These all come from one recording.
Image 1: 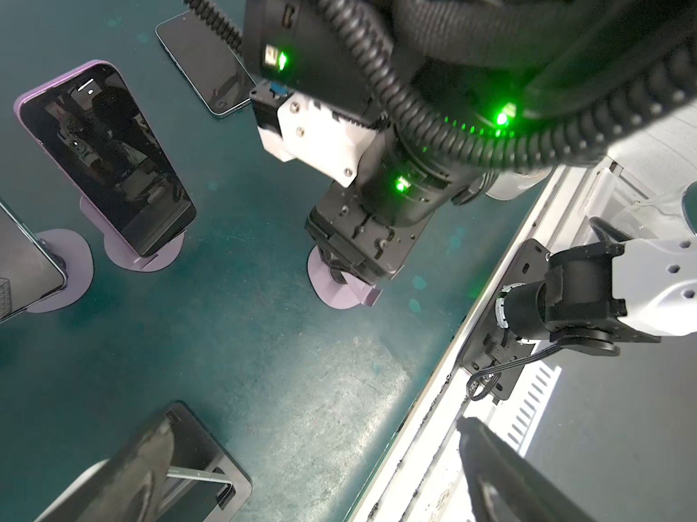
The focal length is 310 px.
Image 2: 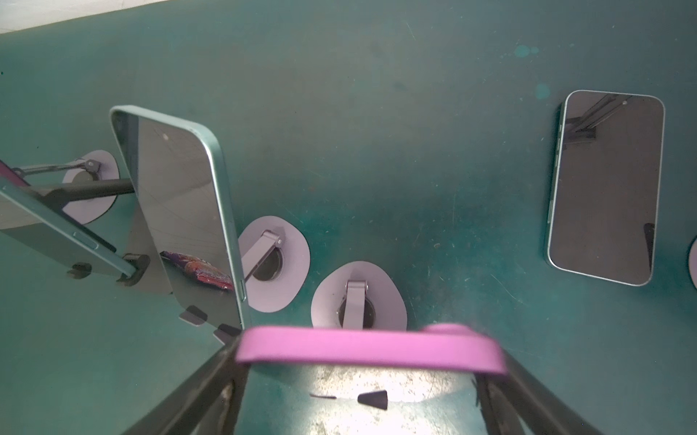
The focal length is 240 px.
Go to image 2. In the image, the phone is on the right.
